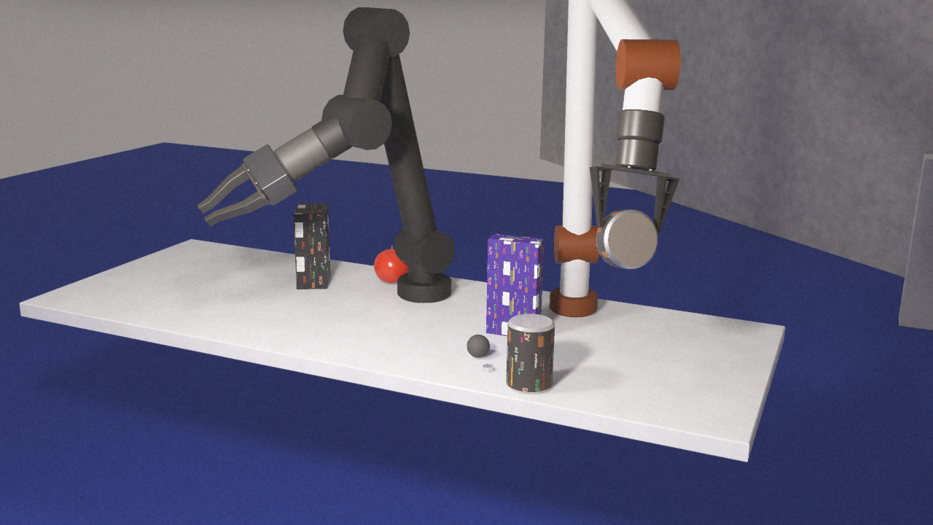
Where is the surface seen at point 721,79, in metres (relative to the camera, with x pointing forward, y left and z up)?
(5.371, -1.448, 1.042)

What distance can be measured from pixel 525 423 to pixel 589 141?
1.39 meters

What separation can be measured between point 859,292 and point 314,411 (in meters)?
2.57

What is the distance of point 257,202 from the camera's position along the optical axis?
1575 mm

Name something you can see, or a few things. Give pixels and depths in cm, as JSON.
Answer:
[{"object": "ball", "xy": [478, 345], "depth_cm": 160.0}]

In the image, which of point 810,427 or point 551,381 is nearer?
point 551,381

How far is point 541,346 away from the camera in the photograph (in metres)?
1.46

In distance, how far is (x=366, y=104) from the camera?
5.167 ft

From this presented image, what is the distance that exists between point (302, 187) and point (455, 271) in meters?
2.05

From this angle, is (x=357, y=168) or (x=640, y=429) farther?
(x=357, y=168)

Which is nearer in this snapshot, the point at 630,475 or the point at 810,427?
the point at 630,475

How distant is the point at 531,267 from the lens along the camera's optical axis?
5.466 ft

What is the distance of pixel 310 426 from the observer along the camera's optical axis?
9.558 feet

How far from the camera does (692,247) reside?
16.062 feet

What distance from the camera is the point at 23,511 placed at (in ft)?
7.99

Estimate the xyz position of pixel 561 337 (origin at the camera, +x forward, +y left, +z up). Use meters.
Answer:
(1.719, -0.173, -0.136)

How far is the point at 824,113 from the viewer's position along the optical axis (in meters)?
4.75

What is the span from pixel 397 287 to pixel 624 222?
687mm
